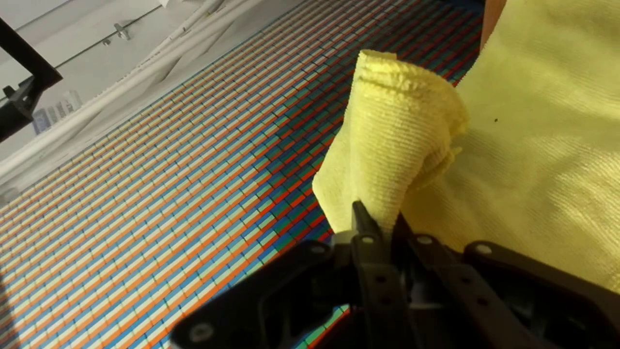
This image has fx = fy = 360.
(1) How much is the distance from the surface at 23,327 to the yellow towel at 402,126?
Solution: Approximately 109.0 centimeters
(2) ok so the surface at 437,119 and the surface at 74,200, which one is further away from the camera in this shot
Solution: The surface at 74,200
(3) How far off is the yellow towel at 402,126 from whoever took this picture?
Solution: Approximately 14.8 centimeters
